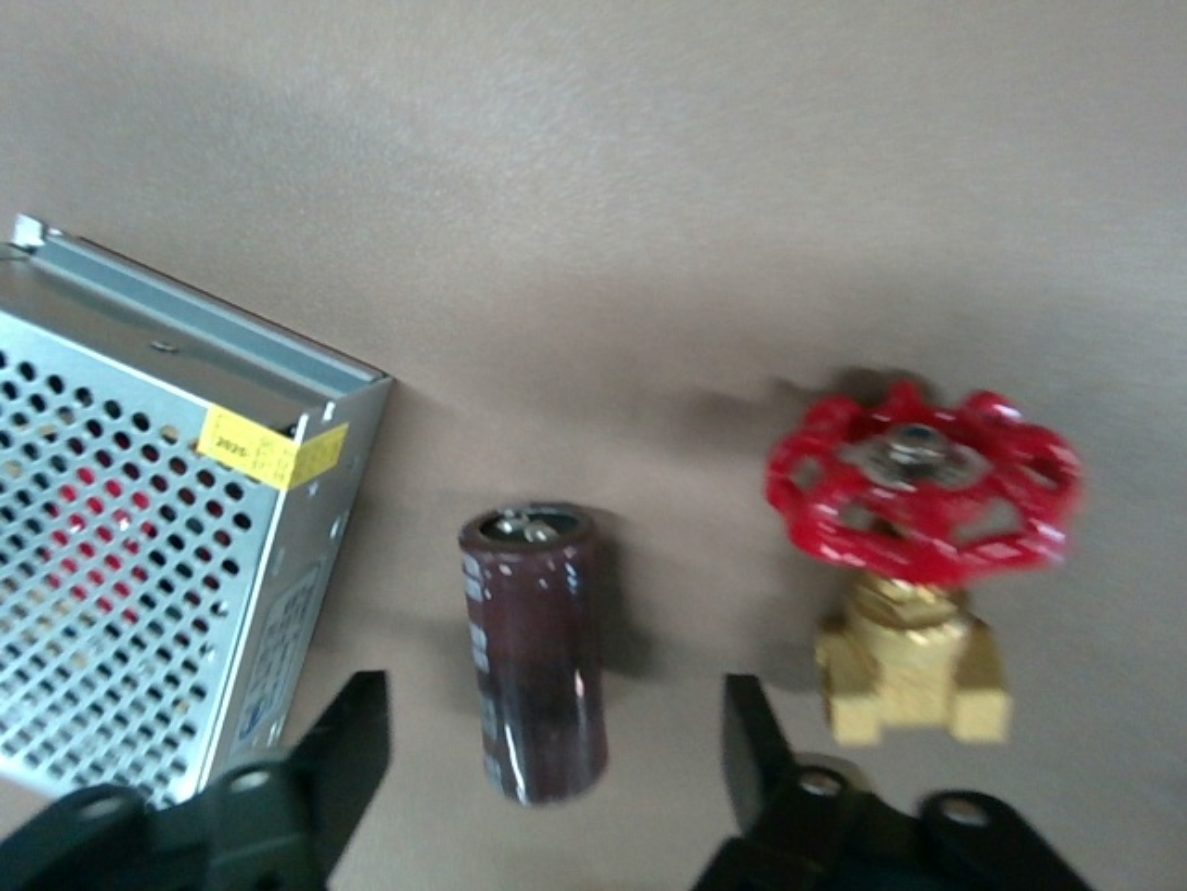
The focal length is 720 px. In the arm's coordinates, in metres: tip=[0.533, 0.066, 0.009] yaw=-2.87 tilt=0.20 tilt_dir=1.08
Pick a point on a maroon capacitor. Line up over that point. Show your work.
Maroon capacitor: pixel (535, 650)
Going straight down, the gripper lands at: (554, 725)
Error right in the picture ~ -0.001 m
Error up in the picture ~ 0.023 m
Picture right, in the arm's axes = (cos(yaw), sin(yaw)) = (cos(-2.87), sin(-2.87)) = (-0.963, -0.268)
Picture up, in the arm's axes = (-sin(yaw), cos(yaw)) = (0.268, -0.963)
Move = error right * picture right + error up * picture up = -0.001 * (-0.963, -0.268) + 0.023 * (0.268, -0.963) = (0.007, -0.022) m
New position = tip + move = (0.533, 0.066) + (0.007, -0.022) = (0.540, 0.044) m
Length of the move = sqrt(0.007**2 + (-0.022)**2) = 0.023 m
Lined up before moving (within 0.02 m)? 0.023 >= 0.02, so no
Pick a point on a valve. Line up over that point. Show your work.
Valve: pixel (922, 539)
Going straight down, the gripper lands at: (554, 725)
Error right in the picture ~ 0.067 m
Error up in the picture ~ 0.058 m
Picture right, in the arm's axes = (cos(yaw), sin(yaw)) = (cos(-2.87), sin(-2.87)) = (-0.963, -0.268)
Picture up, in the arm's axes = (-sin(yaw), cos(yaw)) = (0.268, -0.963)
Move = error right * picture right + error up * picture up = 0.067 * (-0.963, -0.268) + 0.058 * (0.268, -0.963) = (-0.049, -0.074) m
New position = tip + move = (0.533, 0.066) + (-0.049, -0.074) = (0.484, -0.008) m
Length of the move = sqrt((-0.049)**2 + (-0.074)**2) = 0.089 m
Lined up before moving (within 0.02 m)? 0.089 >= 0.02, so no
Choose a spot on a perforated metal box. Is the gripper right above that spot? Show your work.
Perforated metal box: pixel (151, 578)
Going straight down, the gripper lands at: (554, 725)
Error right in the picture ~ -0.077 m
Error up in the picture ~ 0.042 m
Picture right, in the arm's axes = (cos(yaw), sin(yaw)) = (cos(-2.87), sin(-2.87)) = (-0.963, -0.268)
Picture up, in the arm's axes = (-sin(yaw), cos(yaw)) = (0.268, -0.963)
Move = error right * picture right + error up * picture up = -0.077 * (-0.963, -0.268) + 0.042 * (0.268, -0.963) = (0.085, -0.020) m
New position = tip + move = (0.533, 0.066) + (0.085, -0.020) = (0.618, 0.046) m
Length of the move = sqrt(0.085**2 + (-0.020)**2) = 0.087 m
Lined up (within 0.02 m)? 0.087 >= 0.02, so no
